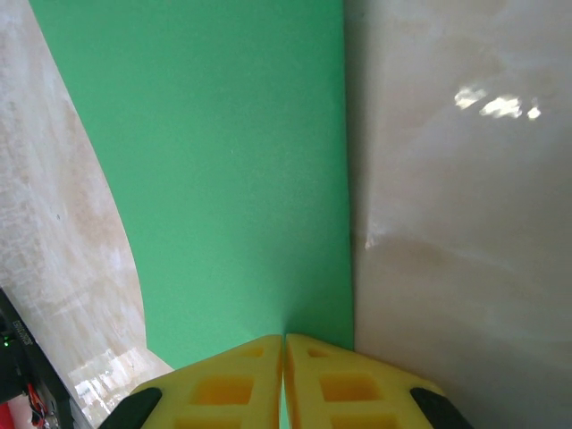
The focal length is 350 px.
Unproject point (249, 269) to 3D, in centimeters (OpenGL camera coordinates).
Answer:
(-1.0, -1.4, -9.5)

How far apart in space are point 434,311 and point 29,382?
412mm

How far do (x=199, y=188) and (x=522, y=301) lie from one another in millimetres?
79

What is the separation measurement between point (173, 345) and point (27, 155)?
0.507 ft

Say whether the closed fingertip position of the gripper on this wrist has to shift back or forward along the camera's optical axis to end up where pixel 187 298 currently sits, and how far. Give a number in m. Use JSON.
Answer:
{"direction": "forward", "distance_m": 0.026}

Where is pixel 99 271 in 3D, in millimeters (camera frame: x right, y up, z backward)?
(-92, -26, -172)

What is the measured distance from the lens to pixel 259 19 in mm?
71

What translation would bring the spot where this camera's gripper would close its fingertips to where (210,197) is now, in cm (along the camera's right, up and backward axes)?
(-2.2, 4.1, -0.4)

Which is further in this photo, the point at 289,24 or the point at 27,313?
the point at 27,313

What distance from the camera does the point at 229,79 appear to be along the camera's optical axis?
0.08 metres

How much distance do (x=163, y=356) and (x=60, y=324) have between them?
157mm

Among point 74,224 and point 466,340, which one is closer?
point 466,340

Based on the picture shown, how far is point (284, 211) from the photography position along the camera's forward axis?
0.267 feet

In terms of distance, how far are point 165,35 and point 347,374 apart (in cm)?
9.2

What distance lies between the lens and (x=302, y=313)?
87mm

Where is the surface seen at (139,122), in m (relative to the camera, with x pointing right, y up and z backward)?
(-0.046, 0.030, -0.110)

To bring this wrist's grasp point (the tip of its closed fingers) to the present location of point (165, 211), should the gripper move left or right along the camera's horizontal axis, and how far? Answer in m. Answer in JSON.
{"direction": "left", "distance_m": 0.040}

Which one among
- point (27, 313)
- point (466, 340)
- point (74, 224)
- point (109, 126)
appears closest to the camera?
point (466, 340)

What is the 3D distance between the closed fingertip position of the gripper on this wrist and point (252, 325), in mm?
13

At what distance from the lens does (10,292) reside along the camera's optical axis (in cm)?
35.3

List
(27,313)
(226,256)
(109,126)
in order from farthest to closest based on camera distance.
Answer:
(27,313), (109,126), (226,256)

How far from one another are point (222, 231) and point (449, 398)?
2.58 inches

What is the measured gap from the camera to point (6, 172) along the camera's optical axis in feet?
0.81

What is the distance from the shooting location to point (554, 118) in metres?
0.05

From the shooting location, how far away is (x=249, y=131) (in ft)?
0.27

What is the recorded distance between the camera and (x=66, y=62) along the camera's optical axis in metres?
0.13
